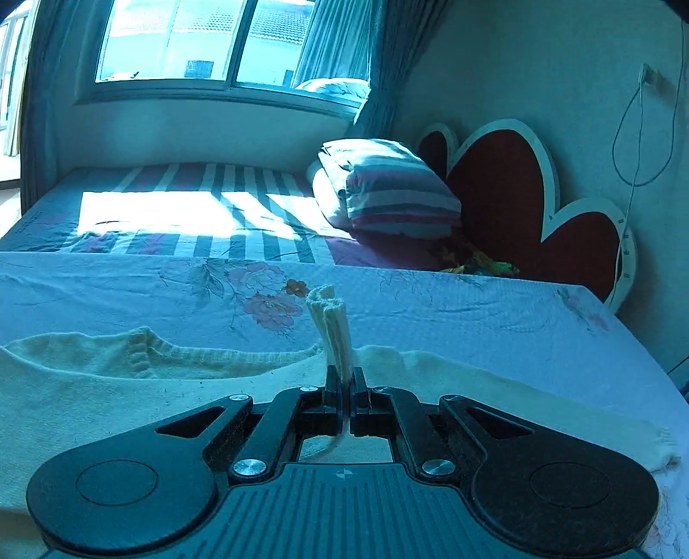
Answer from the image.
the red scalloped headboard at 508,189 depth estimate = 45.1 inches
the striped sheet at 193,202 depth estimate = 41.8 inches
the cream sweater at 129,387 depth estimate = 7.2 inches
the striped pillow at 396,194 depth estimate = 44.0 inches
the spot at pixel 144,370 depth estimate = 7.8 inches
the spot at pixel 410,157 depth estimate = 50.5 inches
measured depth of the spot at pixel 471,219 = 53.5 inches
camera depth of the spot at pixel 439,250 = 48.7 inches
